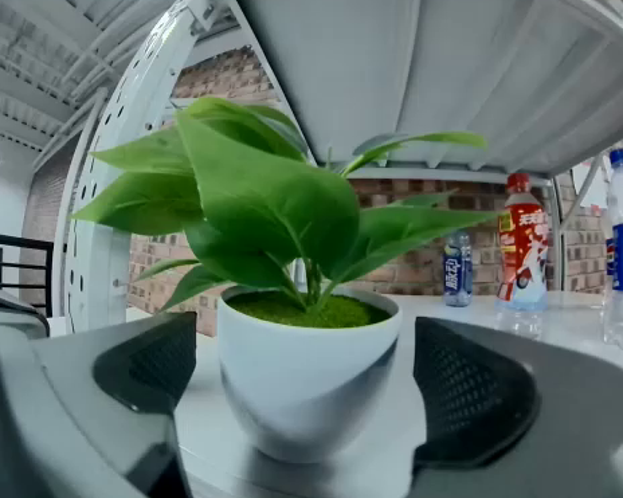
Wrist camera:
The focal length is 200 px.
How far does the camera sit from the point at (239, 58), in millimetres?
794 mm
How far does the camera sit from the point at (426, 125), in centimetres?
35.6 cm
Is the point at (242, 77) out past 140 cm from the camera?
no
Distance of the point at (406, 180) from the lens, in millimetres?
618 mm
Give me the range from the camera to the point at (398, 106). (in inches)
11.9 in
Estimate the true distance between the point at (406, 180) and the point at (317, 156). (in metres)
0.310 m
